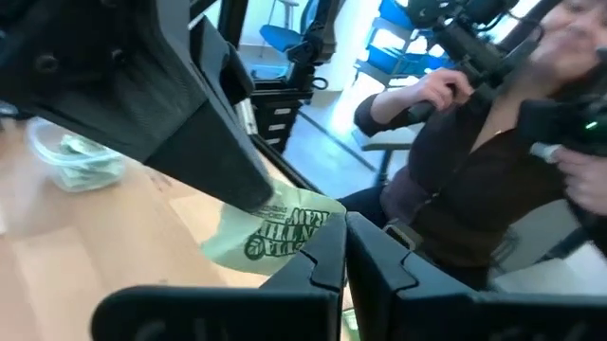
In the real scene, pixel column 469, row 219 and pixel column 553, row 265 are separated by 22.9 cm, point to point.
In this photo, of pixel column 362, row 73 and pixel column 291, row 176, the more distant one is pixel column 362, row 73.
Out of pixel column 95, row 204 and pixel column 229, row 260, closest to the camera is pixel column 229, row 260.
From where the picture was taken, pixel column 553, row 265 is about 71.7 cm away.
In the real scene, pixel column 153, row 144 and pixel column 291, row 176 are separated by 40.6 cm, point to point.
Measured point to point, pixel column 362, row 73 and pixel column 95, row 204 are 379.9 cm apart.
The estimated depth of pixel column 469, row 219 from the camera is 71.8 cm.
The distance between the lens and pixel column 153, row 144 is 9.7 cm.
